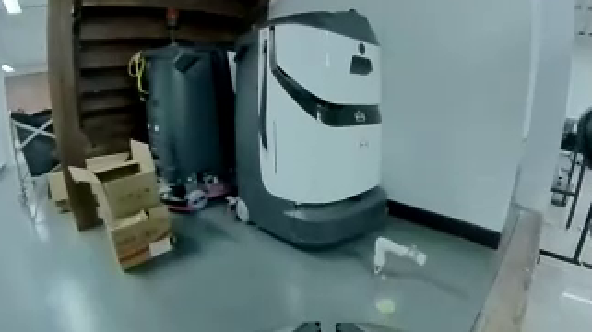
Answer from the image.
Q: Width across the white machine, please.
A: 27.6 in.
Q: How far does the white machine extend at its longest?
A: 38.9 in.
Q: How far into the scene is the white machine, counting from the camera?
A: 44.2 in.
